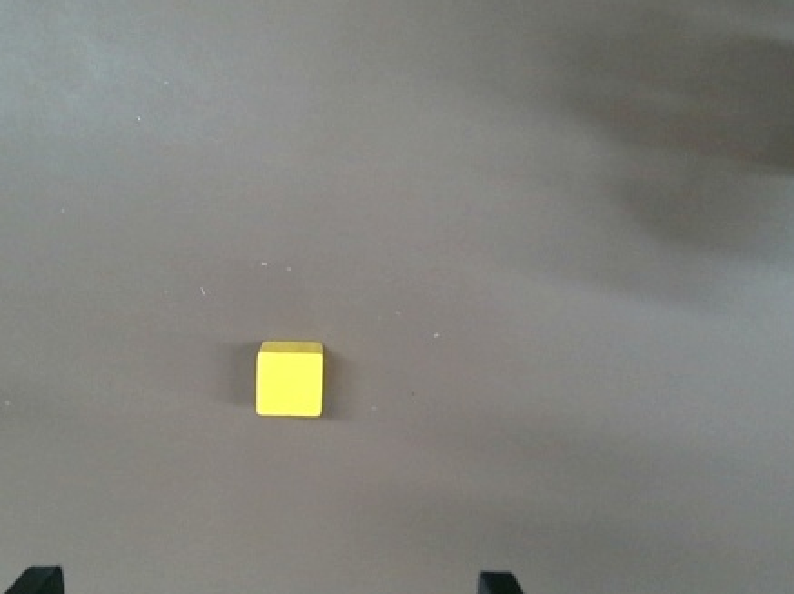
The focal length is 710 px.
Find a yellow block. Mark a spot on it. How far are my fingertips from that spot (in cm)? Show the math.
Where the fingertips would meet: at (277, 589), depth ≈ 16.4 cm
Yellow block: at (289, 367), depth ≈ 53.2 cm
Ahead = object depth - fingertip depth = 53.2 - 16.4 = 36.8 cm
Right of the fingertips ≈ -1.5 cm
Down from the fingertips ≈ -3.4 cm
Straight-line distance = √(ahead² + right² + down²) = √(36.8² + (-1.5)² + (-3.4)²) = 37.0 cm
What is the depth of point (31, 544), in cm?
61.4
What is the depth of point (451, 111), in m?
0.55
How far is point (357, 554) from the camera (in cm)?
61.1
